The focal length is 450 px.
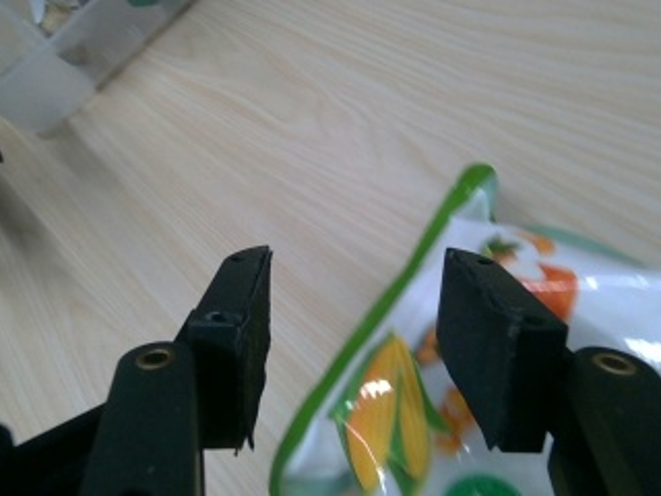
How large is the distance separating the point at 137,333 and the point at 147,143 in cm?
13.3

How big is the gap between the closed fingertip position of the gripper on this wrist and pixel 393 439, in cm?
5.8

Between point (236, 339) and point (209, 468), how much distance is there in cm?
14.6

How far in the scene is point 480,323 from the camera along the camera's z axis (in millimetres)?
82

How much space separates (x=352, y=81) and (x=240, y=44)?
0.328 ft

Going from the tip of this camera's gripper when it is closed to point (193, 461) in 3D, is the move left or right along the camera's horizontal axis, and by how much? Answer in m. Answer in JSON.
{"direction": "left", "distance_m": 0.019}

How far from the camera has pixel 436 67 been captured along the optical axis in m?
0.254

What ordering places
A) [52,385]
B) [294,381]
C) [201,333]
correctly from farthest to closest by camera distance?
[52,385] > [294,381] > [201,333]

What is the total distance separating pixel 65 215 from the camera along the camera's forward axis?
283mm

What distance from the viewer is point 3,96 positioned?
0.927 ft

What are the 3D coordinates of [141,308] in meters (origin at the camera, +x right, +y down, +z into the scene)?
(-0.100, 0.032, 0.234)

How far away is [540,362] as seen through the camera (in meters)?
0.071

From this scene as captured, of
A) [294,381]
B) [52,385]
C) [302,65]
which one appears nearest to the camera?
[294,381]

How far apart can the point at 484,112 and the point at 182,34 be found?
0.240 m

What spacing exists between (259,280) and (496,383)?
0.046m

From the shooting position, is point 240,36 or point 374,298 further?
point 240,36

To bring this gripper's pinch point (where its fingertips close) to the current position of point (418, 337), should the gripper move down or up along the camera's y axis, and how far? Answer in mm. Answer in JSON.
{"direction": "down", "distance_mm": 22}

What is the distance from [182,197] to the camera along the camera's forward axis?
0.262m

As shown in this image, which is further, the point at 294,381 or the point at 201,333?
the point at 294,381

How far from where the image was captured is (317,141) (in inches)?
9.97

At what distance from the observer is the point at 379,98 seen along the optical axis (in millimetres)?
255

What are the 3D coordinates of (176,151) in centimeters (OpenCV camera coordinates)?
(-9.8, -6.1, 28.2)

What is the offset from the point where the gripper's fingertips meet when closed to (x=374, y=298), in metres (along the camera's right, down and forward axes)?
(0.016, 0.016, 0.089)

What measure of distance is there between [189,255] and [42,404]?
0.347ft

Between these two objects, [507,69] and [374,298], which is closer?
[374,298]

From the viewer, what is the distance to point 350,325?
0.200 meters

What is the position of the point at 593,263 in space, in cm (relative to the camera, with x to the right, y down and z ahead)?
(7.8, 0.5, 13.6)
